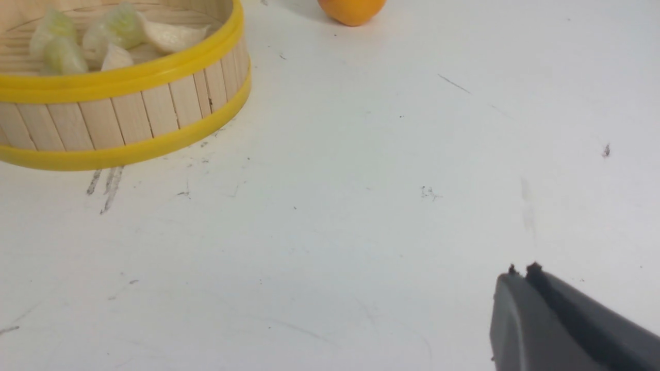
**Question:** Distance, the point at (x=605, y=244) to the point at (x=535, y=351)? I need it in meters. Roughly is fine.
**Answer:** ~0.24 meters

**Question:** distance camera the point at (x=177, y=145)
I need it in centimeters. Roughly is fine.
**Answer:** ~33 centimeters

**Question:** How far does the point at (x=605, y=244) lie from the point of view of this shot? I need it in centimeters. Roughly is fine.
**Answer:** ~29 centimeters

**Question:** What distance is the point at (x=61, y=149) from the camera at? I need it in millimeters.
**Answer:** ~304 millimeters

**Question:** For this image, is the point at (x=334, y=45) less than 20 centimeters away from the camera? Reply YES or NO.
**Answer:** NO

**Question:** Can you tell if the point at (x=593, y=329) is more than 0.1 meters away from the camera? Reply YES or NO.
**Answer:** NO

